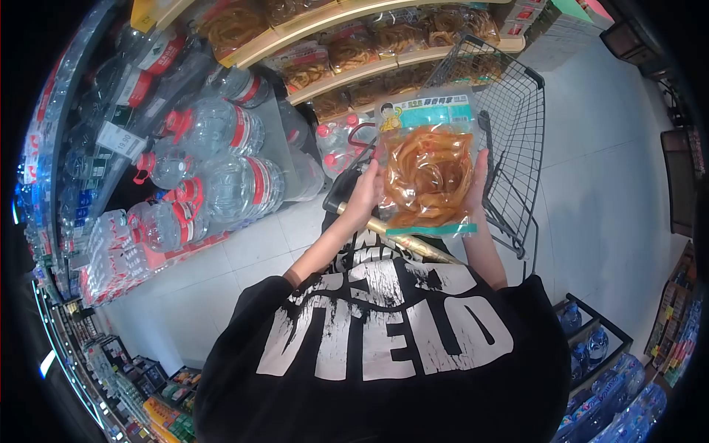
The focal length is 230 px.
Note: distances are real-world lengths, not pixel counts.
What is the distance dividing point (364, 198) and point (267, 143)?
71.1 centimetres

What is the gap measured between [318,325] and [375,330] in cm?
7.0

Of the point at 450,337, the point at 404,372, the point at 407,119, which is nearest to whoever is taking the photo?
the point at 404,372

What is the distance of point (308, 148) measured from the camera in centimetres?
129.4

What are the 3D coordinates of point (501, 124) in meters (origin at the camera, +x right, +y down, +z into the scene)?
(0.615, -0.473, 0.795)

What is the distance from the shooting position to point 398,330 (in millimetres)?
252

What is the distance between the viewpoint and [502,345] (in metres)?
0.187

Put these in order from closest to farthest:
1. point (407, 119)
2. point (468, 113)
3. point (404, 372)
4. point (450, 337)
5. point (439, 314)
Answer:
1. point (404, 372)
2. point (450, 337)
3. point (439, 314)
4. point (468, 113)
5. point (407, 119)

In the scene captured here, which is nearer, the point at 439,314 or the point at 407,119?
the point at 439,314

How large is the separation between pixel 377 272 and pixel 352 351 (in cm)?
15.4

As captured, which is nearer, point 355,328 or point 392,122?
point 355,328

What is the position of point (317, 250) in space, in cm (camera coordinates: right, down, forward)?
(-7.7, 3.3, 37.9)

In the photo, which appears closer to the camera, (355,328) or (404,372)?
(404,372)

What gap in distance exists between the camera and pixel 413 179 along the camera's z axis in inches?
14.74

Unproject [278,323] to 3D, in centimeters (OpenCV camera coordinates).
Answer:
(-10.0, 11.1, 24.2)

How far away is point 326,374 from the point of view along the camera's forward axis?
0.582ft

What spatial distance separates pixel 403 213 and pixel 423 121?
168mm

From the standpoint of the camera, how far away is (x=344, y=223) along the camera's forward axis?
0.372 m

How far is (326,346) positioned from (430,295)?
0.486ft

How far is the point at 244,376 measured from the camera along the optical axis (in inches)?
6.17

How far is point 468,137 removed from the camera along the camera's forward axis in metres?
0.314

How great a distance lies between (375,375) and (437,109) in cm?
37.8

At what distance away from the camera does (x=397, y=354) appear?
0.211 m
